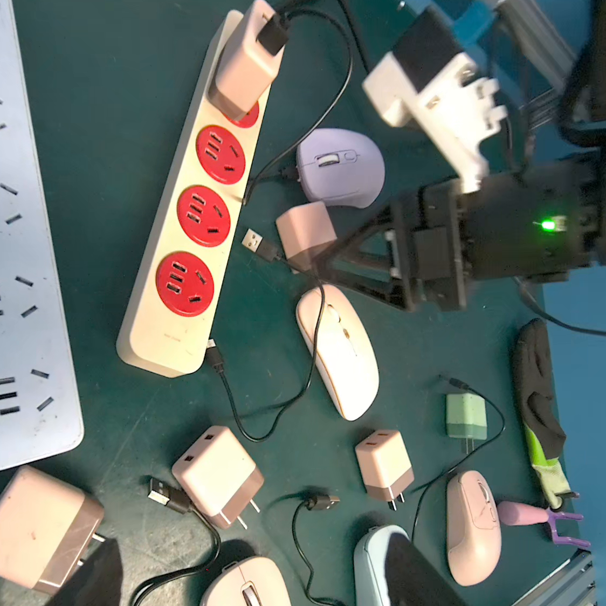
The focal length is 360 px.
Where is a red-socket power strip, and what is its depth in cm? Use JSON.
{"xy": [191, 220], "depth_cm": 21.9}
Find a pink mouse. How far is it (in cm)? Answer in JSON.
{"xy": [247, 596], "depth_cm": 22.0}
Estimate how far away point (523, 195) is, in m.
0.18
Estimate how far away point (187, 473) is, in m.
0.21
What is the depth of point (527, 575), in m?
0.47
